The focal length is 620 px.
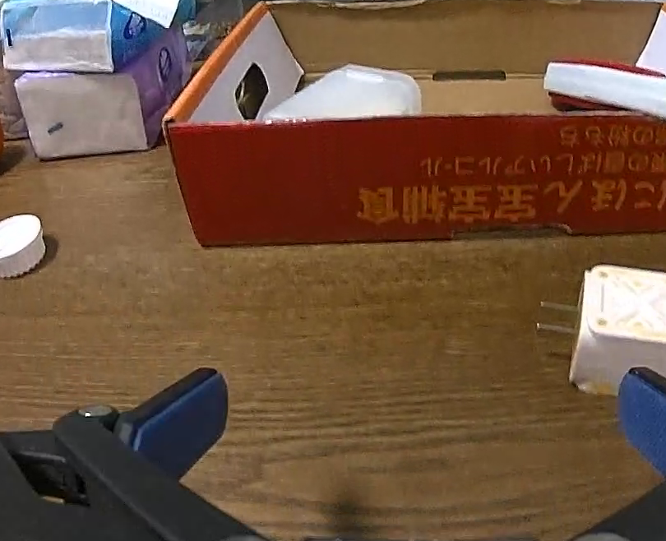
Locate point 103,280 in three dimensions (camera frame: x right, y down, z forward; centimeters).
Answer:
(-11.9, 0.7, 30.1)

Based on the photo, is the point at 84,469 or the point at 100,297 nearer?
the point at 84,469

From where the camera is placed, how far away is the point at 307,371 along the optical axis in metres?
0.242

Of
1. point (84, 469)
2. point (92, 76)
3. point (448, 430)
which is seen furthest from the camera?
point (92, 76)

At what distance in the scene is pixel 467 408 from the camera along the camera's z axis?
0.218 metres

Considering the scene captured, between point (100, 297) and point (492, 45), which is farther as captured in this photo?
point (492, 45)

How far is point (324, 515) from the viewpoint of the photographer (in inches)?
7.51

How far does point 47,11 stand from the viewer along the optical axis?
0.356 meters

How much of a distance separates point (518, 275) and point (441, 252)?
39 mm

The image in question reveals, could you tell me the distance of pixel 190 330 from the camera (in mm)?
267

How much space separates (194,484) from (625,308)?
0.541 ft

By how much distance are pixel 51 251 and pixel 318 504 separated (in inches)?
8.74

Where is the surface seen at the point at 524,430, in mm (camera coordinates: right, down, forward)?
(66, 58, 206)

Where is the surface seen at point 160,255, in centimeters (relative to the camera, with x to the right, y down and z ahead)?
(-9.0, -0.7, 31.3)

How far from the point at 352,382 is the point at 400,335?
0.031m

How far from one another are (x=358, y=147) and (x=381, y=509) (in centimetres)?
15.2

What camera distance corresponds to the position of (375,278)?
0.282 meters

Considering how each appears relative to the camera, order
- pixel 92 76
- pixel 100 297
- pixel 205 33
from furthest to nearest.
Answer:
pixel 205 33 > pixel 92 76 > pixel 100 297

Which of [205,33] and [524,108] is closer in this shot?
[524,108]

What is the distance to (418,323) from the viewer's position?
0.841 ft

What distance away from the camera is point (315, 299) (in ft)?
0.899

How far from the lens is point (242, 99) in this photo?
1.175 ft

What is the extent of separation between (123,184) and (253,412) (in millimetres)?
211
